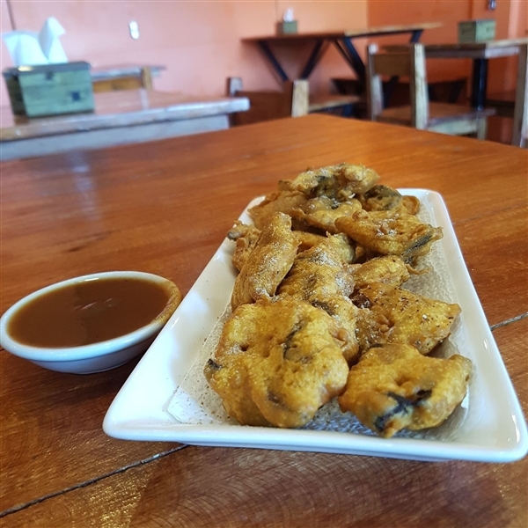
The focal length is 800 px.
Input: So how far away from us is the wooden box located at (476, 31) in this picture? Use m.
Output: 3.29
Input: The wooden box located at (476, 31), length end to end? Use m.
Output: 0.15
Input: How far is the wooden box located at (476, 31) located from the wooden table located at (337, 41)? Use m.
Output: 0.99
